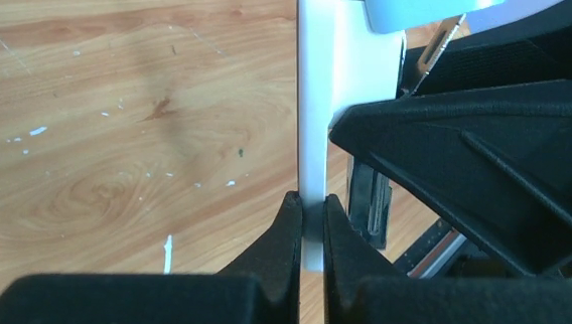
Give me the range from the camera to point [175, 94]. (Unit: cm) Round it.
Around 31 cm.
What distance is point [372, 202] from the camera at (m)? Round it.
It's 0.14 m away.
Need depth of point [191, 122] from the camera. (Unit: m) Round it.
About 0.31 m.
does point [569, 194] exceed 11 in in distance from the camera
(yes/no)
No
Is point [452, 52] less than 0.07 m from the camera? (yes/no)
No
